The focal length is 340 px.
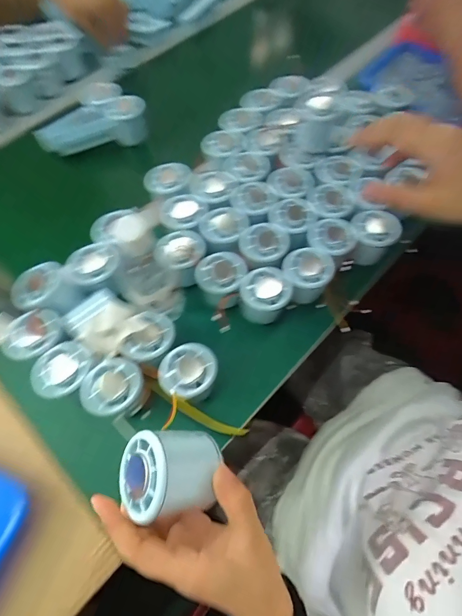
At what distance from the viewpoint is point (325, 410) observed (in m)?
0.615

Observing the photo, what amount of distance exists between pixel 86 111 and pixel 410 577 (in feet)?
2.389

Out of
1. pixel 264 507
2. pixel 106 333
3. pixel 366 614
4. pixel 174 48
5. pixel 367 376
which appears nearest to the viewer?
pixel 366 614

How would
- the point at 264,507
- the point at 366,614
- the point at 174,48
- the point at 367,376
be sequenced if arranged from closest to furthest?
the point at 366,614 < the point at 264,507 < the point at 367,376 < the point at 174,48

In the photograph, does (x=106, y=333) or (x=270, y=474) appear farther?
(x=270, y=474)

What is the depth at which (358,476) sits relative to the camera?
43.1 centimetres

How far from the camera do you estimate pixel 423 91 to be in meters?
0.671

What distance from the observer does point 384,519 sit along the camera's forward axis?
0.319m

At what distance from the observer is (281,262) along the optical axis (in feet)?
1.419

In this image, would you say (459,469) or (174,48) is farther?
(174,48)

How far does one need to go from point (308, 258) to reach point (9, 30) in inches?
30.71

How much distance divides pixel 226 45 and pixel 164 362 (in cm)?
70.9

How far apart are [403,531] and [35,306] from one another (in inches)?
17.01

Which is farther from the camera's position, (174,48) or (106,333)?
(174,48)

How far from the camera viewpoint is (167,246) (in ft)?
1.433

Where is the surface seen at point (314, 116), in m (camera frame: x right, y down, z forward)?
(0.113, -0.259, 0.461)

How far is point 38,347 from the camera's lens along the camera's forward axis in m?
0.381

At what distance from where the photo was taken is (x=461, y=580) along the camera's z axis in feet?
0.733

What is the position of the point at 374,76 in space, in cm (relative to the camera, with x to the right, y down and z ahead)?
(27.7, -44.6, 65.6)

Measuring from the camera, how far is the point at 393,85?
656 millimetres

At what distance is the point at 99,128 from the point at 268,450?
1.992 ft

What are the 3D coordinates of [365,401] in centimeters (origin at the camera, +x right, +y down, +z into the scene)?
(20.8, 14.4, 52.7)

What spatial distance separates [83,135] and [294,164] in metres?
0.359
